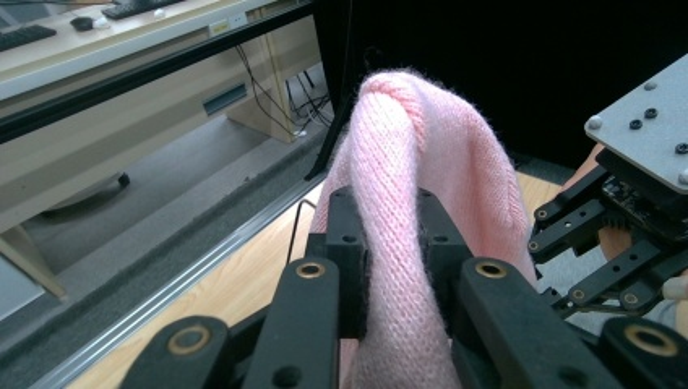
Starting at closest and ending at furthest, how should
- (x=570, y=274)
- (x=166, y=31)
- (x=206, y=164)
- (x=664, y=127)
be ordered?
(x=664, y=127), (x=570, y=274), (x=166, y=31), (x=206, y=164)

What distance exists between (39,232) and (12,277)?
19.37 inches

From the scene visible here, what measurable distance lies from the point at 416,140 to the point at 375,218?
28mm

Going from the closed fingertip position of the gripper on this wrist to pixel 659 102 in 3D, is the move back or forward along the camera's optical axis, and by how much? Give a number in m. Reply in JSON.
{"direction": "forward", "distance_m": 0.046}

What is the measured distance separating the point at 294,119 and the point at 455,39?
990mm

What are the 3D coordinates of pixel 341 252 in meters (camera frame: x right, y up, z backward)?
(-0.001, -0.013, -0.080)

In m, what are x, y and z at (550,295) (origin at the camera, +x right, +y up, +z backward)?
(0.116, -0.057, -0.197)

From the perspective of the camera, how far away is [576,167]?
1.384 metres

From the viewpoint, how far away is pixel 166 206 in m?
1.556

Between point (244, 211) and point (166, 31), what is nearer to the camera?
point (166, 31)

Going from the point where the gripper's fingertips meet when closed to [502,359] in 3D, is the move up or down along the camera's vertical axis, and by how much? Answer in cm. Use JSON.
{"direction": "down", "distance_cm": 1.8}

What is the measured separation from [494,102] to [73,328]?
5.646 feet

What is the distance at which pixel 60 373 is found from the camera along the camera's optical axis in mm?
1041

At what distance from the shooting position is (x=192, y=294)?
0.502 metres

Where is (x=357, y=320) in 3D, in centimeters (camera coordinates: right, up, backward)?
(0.3, -3.0, -8.3)

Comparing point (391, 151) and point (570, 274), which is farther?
point (570, 274)

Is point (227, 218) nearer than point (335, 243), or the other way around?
point (335, 243)

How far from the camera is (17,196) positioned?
3.481 feet

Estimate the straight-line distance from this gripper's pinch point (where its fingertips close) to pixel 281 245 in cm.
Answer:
45.9

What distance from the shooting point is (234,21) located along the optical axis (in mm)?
1342

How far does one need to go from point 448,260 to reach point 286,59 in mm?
1735

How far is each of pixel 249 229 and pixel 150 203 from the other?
0.538 meters

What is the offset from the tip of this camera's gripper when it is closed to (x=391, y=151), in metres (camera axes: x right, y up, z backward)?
(0.003, 0.019, 0.019)

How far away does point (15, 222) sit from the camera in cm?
108.5

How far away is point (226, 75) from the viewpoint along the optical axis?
1.445m

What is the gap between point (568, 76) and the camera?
1.189 m

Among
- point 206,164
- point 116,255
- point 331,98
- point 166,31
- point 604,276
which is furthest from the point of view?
point 206,164
